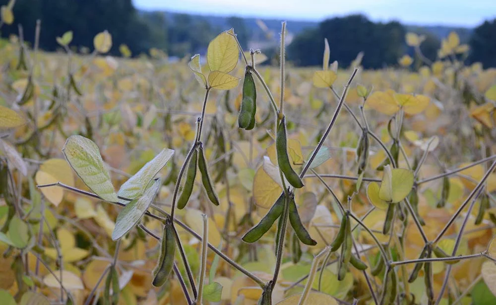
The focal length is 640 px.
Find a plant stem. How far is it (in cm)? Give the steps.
Location: (330, 123)
Opposite edges: (302, 177), (357, 68)
Apparent span = sqrt((357 - 302)^2 + (177 - 68)^2) = 122 px
Physical span: about 9.2 cm
Depth = focal length * physical span / apparent span = 640 * 9.2 / 122 = 48.3 cm
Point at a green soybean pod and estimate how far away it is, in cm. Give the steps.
Location: (285, 157)
Opposite edges: (280, 120), (294, 187)
Apparent span = sqrt((294 - 280)^2 + (187 - 120)^2) = 68 px
Physical span: about 4.6 cm
Depth = focal length * physical span / apparent span = 640 * 4.6 / 68 = 43.3 cm
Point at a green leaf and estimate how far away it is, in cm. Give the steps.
Location: (89, 166)
Opposite edges: (70, 136), (113, 201)
Apparent span = sqrt((113 - 70)^2 + (201 - 136)^2) = 78 px
Physical span: about 5.5 cm
Depth = focal length * physical span / apparent span = 640 * 5.5 / 78 = 45.1 cm
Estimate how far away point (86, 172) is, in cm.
44.6
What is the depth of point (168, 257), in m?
0.43
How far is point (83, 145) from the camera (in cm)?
45.5
